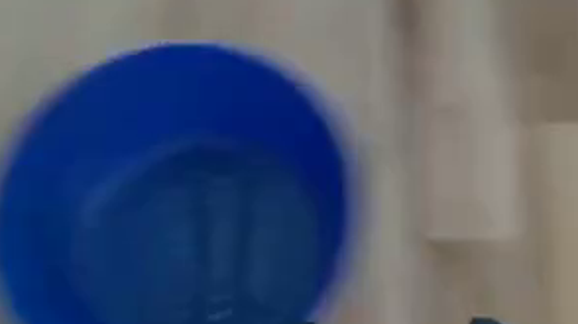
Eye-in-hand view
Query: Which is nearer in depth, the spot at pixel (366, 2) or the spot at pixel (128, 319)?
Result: the spot at pixel (128, 319)
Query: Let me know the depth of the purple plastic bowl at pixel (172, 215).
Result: about 245 mm
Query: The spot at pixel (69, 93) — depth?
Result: about 231 mm
